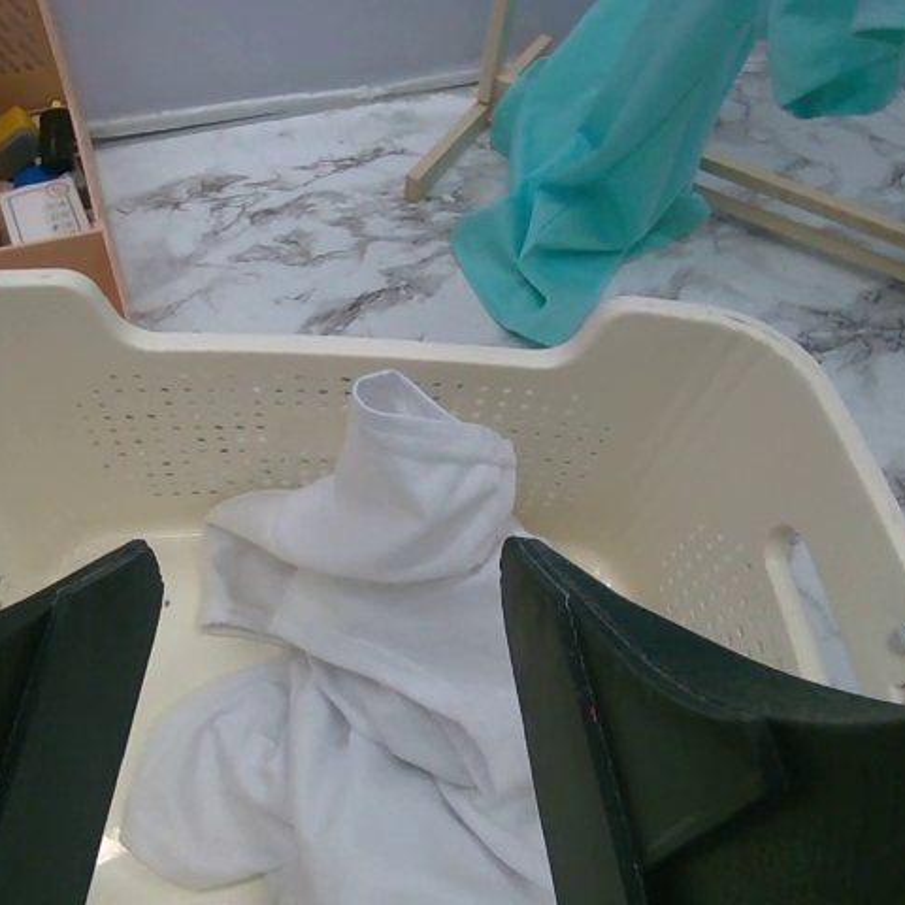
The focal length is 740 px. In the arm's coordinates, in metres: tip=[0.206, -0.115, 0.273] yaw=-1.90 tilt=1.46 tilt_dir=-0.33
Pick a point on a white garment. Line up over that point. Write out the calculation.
White garment: at (355, 768)
Spot straight below the gripper: (331, 766)
Error right in the picture ≈ 0.011 m
Error up in the picture ≈ -0.001 m
Picture right, in the arm's axes = (cos(yaw), sin(yaw)) = (cos(-1.90), sin(-1.90)) = (-0.323, -0.946)
Picture up, in the arm's axes = (-sin(yaw), cos(yaw)) = (0.946, -0.323)
Move = error right * picture right + error up * picture up = 0.011 * (-0.323, -0.946) + (-0.001) * (0.946, -0.323) = (-0.004, -0.010) m
New position = tip + move = (0.206, -0.115) + (-0.004, -0.010) = (0.202, -0.125) m
Length of the move = sqrt((-0.004)^2 + (-0.010)^2) = 0.011 m
Already lined up (within 0.02 m)? 0.011 < 0.02, so yes
